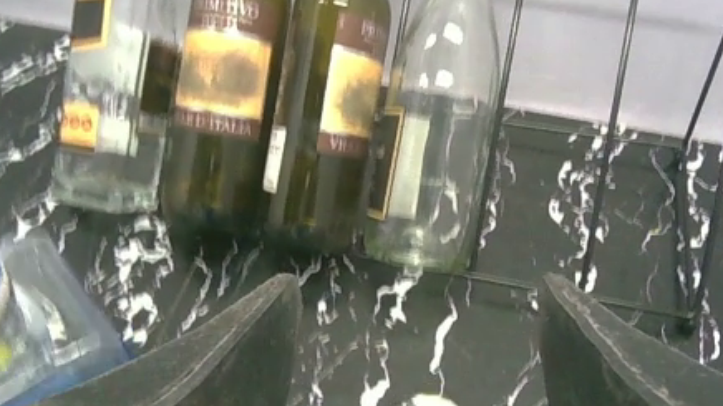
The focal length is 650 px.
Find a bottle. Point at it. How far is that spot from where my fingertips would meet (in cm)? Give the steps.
Where the fingertips would meet: pixel (417, 292), depth ~ 14.9 cm
Bottle: pixel (440, 115), depth ~ 45.0 cm
Forward = object depth - fingertip depth = 45.0 - 14.9 = 30.1 cm
Right of the fingertips ~ 1.3 cm
Down from the fingertips ~ -8.2 cm
Straight-line distance = sqrt(forward**2 + right**2 + down**2) = sqrt(30.1**2 + 1.3**2 + (-8.2)**2) = 31.2 cm
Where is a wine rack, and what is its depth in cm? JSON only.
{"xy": [685, 314], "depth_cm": 49.0}
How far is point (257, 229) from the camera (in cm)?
50.4
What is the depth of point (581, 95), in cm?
65.4
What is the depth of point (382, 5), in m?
0.484
